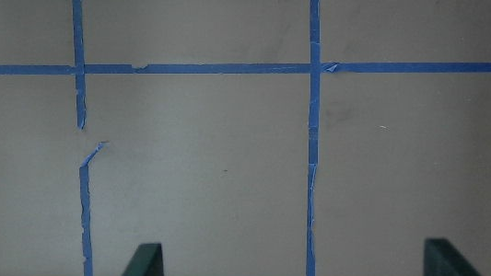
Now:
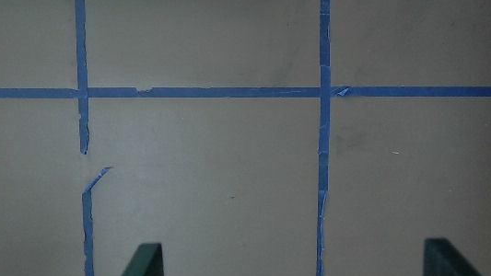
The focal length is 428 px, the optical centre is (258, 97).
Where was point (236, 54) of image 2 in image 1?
[228, 31]
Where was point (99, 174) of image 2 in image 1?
[96, 148]
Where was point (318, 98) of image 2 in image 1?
[308, 74]
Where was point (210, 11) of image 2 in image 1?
out of view
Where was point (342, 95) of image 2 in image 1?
[331, 71]
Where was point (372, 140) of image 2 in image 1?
[360, 114]
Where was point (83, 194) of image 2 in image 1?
[80, 168]
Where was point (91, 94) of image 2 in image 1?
[88, 70]
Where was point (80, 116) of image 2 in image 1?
[77, 92]
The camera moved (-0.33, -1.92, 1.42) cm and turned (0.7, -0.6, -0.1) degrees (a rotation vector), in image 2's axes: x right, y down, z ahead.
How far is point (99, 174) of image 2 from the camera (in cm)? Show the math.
In image 1: (96, 148)
Lens distortion: small
Without the rotation = (96, 148) rotated by (-0.7, 0.6, 0.1) degrees = (101, 153)
Parallax in y = 153 − 174 = -21 px
Pixels from centre = 153 − 97 = 56 px
Depth = (focal length × move down − pixels from centre × move ahead) / parallax = (428 × (-1.92) − 56 × 1.42) / (-21) = (-821.76 − 79.52) / (-21) = -901.28 / (-21) = 42.9 cm
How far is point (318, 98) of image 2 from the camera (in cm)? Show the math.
In image 1: (308, 74)
Lens distortion: small
Without the rotation = (308, 74) rotated by (-0.7, 0.6, 0.1) degrees = (313, 79)
Parallax in y = 79 − 98 = -19 px
Pixels from centre = 79 − 97 = -18 px
Depth = (focal length × move down − pixels from centre × move ahead) / parallax = (428 × (-1.92) − (-18) × 1.42) / (-19) = (-821.76 − (-25.56)) / (-19) = -796.2 / (-19) = 41.9 cm
